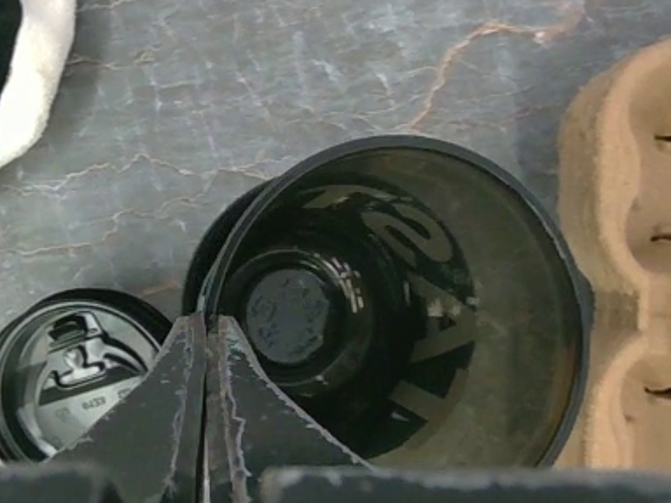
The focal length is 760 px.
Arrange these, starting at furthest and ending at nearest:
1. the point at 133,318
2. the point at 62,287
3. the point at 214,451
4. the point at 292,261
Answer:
the point at 62,287
the point at 133,318
the point at 292,261
the point at 214,451

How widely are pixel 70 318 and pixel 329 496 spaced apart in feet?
1.03

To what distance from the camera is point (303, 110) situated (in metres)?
0.38

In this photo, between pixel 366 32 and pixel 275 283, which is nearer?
pixel 275 283

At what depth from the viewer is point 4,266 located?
14.02 inches

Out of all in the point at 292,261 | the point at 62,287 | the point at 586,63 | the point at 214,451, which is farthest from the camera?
the point at 586,63

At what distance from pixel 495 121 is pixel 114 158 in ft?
0.62

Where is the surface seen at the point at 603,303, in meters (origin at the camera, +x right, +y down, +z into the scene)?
(0.107, 0.021, 0.326)

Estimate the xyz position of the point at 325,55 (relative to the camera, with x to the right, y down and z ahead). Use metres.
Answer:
(-0.006, -0.098, 0.378)

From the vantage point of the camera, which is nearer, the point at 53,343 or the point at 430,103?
the point at 53,343

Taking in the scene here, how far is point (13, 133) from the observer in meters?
0.32

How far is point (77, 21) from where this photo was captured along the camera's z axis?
368 millimetres

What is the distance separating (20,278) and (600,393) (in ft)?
0.86

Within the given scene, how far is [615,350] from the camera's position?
30.4 cm

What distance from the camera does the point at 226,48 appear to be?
0.37m

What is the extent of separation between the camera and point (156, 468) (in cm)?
7.5

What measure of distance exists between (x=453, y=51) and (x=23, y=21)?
0.20 metres

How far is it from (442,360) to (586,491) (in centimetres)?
19.6

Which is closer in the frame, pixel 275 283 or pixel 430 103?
pixel 275 283

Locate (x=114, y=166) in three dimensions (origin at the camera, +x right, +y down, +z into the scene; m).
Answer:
(-0.110, -0.042, 0.365)

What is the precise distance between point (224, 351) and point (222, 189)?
0.844 feet

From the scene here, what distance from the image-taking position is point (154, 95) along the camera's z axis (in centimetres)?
36.9

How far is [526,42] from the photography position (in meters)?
0.39
